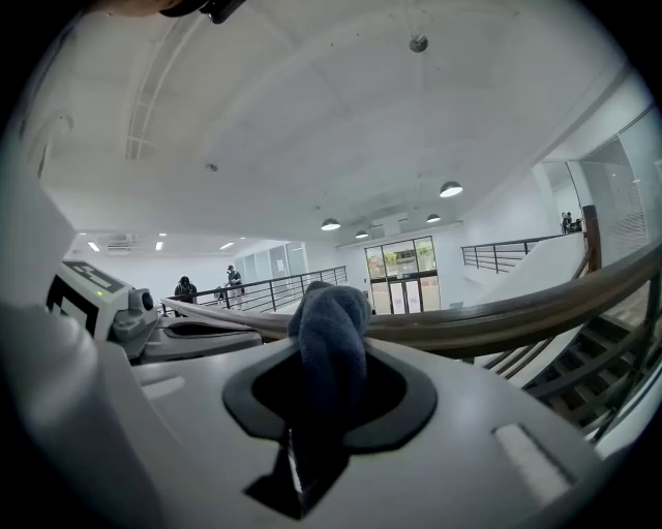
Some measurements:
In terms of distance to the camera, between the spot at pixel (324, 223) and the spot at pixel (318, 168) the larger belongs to the spot at pixel (324, 223).
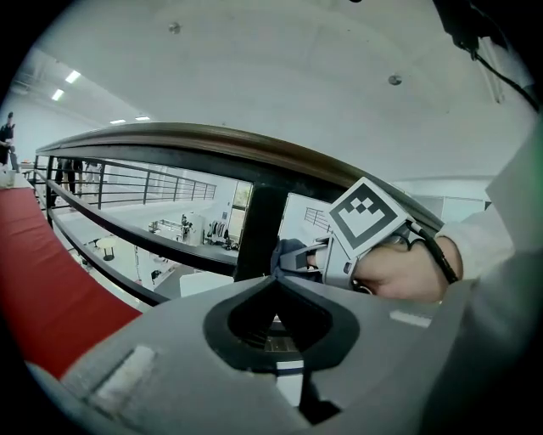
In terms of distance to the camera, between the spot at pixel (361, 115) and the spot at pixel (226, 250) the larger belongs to the spot at pixel (226, 250).
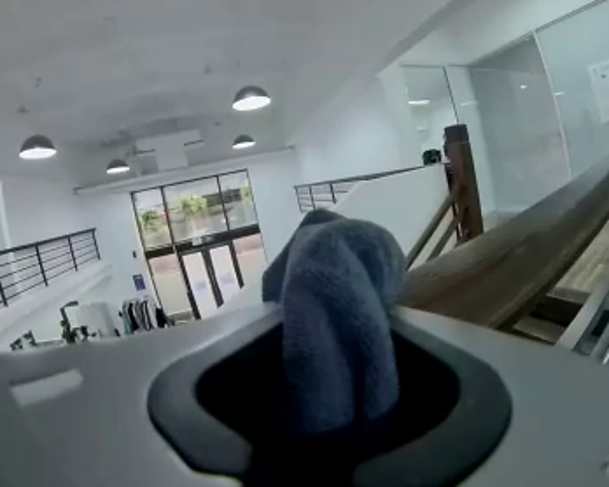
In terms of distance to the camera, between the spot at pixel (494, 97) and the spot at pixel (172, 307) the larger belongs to the spot at pixel (172, 307).
